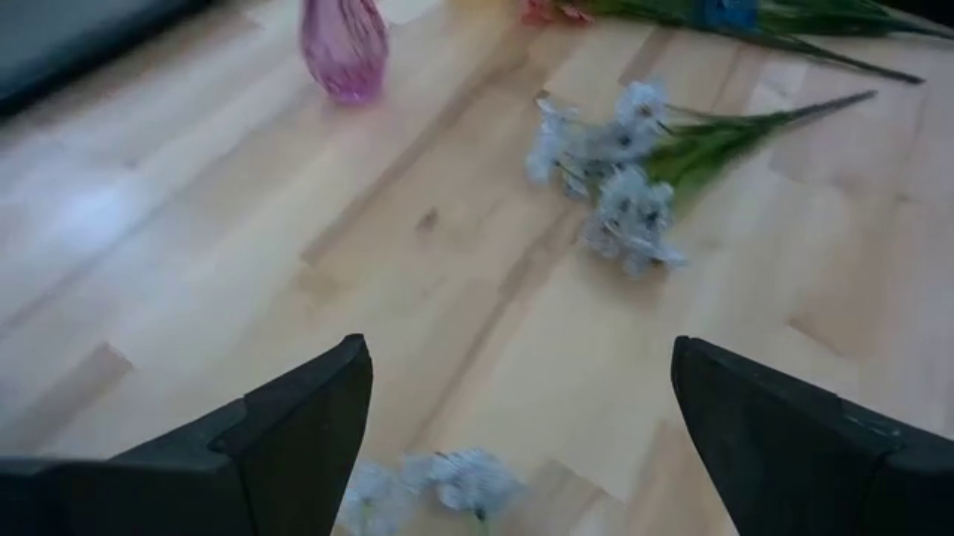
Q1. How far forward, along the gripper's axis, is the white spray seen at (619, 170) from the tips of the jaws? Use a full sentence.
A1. The axial distance from the jaws to the white spray seen at (619, 170) is 21.6 centimetres.

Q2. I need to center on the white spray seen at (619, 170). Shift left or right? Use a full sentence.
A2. To bring the tool in line with the white spray seen at (619, 170), nudge it right.

